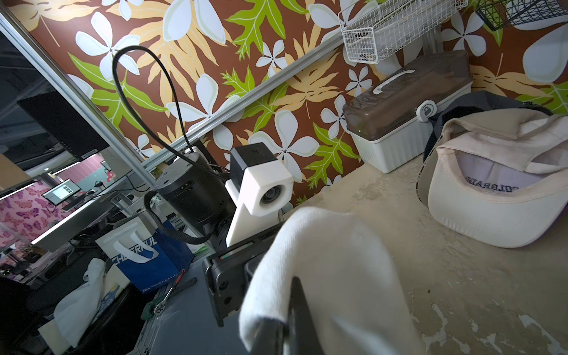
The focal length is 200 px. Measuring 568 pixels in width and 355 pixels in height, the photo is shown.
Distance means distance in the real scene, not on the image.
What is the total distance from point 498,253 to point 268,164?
472 mm

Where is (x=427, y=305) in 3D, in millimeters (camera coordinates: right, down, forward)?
(259, 214, 356)

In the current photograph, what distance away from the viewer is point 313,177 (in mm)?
806

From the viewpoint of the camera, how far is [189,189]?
7.99 inches

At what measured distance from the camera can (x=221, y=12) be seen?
0.546 meters

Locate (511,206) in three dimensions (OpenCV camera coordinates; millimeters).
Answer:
(408, 50, 354)

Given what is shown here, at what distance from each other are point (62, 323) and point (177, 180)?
1.298 m

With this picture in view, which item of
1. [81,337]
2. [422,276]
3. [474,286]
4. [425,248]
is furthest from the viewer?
[81,337]

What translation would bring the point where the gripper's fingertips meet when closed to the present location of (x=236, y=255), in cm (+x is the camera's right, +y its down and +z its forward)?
(-4.0, 1.1, 7.4)

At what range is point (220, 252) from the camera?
6.86 inches

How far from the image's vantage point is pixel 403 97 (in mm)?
563

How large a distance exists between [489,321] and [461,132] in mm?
315

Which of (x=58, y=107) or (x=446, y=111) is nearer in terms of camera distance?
(x=446, y=111)

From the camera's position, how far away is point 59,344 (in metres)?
0.876

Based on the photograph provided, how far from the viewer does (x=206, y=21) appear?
0.547 meters

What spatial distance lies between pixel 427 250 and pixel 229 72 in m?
0.669

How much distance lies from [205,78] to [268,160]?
56.4 centimetres

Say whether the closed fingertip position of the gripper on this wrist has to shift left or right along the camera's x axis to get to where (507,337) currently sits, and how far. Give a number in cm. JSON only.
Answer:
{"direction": "right", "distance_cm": 32.1}

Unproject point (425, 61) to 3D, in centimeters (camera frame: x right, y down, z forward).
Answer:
(44.1, -33.3, 61.4)

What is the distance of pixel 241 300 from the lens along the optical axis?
175 mm

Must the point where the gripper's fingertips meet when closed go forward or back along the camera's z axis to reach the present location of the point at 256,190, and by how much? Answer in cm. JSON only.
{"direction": "forward", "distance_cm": 3.8}

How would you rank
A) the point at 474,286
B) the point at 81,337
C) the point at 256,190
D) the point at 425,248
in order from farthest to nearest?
the point at 81,337 > the point at 425,248 > the point at 474,286 > the point at 256,190

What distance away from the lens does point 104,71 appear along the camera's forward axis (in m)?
0.547

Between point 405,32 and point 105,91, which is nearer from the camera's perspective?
point 405,32

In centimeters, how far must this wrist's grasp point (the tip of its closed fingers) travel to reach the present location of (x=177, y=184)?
15.3

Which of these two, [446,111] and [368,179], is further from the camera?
[368,179]

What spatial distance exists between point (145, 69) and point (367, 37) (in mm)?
610
